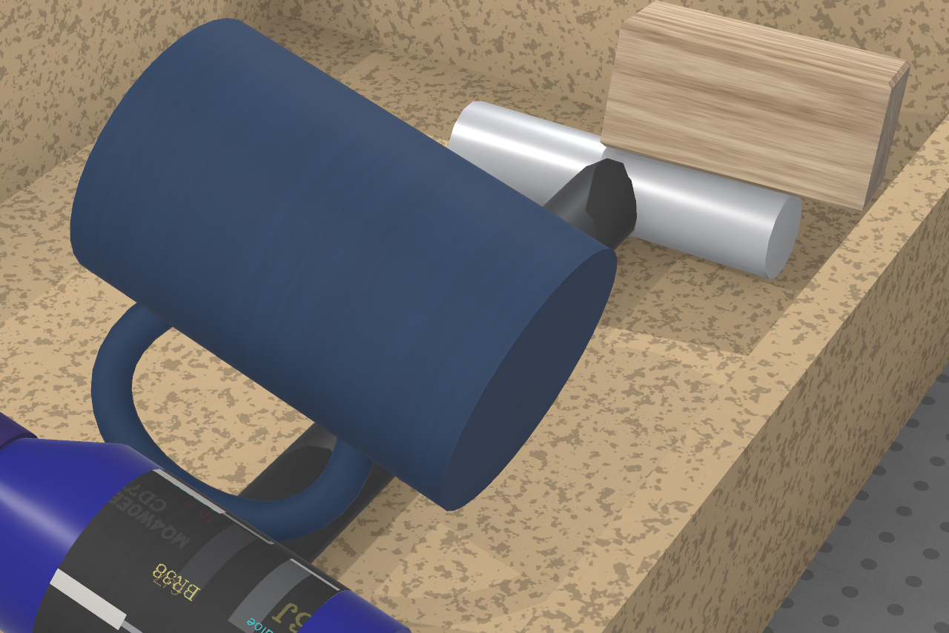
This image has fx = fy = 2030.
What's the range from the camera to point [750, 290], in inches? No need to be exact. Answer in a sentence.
The range from the camera to point [750, 290] is 24 inches.
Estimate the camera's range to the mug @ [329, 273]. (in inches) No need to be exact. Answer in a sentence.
As far as I can tell, the mug @ [329, 273] is 18 inches from the camera.
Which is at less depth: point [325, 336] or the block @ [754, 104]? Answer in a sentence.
Checking point [325, 336] against the block @ [754, 104], the one with less depth is point [325, 336].
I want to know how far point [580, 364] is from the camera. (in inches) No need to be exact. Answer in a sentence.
In this image, the depth of point [580, 364] is roughly 23 inches.
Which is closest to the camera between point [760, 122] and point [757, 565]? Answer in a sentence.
Of point [760, 122] and point [757, 565], the one in front from the camera's view is point [757, 565].
